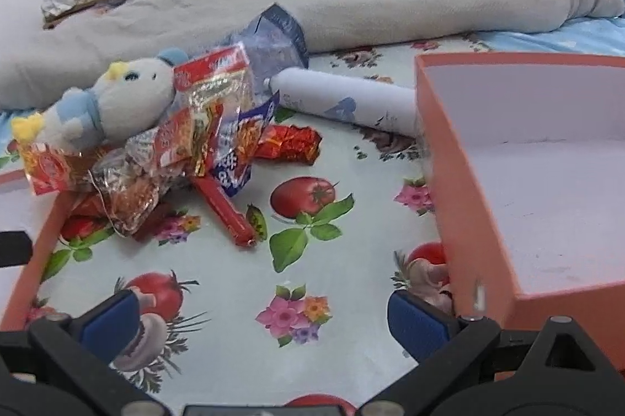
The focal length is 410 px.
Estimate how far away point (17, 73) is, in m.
0.738
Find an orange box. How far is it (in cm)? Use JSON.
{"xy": [578, 187], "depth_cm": 34.7}
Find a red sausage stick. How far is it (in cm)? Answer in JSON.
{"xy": [228, 209], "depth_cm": 39.4}
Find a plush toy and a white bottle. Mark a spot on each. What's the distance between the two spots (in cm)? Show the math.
Plush toy: at (109, 104), depth ~ 51.5 cm
White bottle: at (346, 104), depth ~ 48.3 cm
Gap in the image plane ~ 30.9 cm
Depth gap = 51.5 - 48.3 = 3.2 cm
Straight-line distance = sqrt(gap in the image plane**2 + depth gap**2) = sqrt(30.9**2 + 3.2**2) = 31.1 cm
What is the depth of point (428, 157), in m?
0.370
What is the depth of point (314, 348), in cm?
28.9
